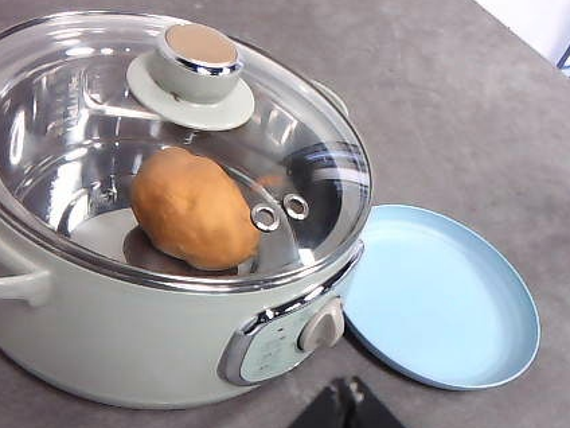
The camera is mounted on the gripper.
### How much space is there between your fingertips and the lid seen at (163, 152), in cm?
32.0 cm

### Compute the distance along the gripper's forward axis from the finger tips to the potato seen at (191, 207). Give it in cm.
25.3 cm

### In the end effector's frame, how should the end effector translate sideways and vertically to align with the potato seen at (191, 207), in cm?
Left 9.5 cm and down 2.2 cm

